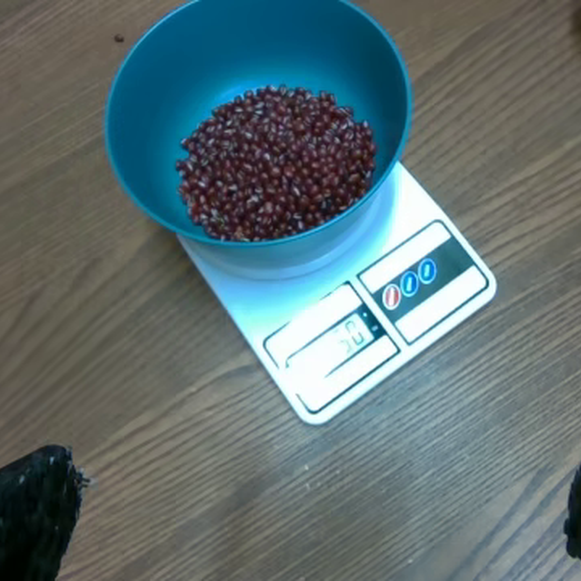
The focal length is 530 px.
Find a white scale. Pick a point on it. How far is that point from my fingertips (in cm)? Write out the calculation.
Where the fingertips would meet: at (327, 477), depth ~ 9.5 cm
White scale: at (336, 320), depth ~ 33.0 cm
Forward = object depth - fingertip depth = 33.0 - 9.5 = 23.5 cm
Right of the fingertips ~ 0.3 cm
Down from the fingertips ~ -1.6 cm
Total distance = sqrt(forward**2 + right**2 + down**2) = sqrt(23.5**2 + 0.3**2 + (-1.6)**2) = 23.6 cm
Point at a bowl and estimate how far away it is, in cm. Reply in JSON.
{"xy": [228, 47], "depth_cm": 33.4}
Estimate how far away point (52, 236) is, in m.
0.38
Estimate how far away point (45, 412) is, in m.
0.34
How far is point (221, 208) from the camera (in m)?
0.32
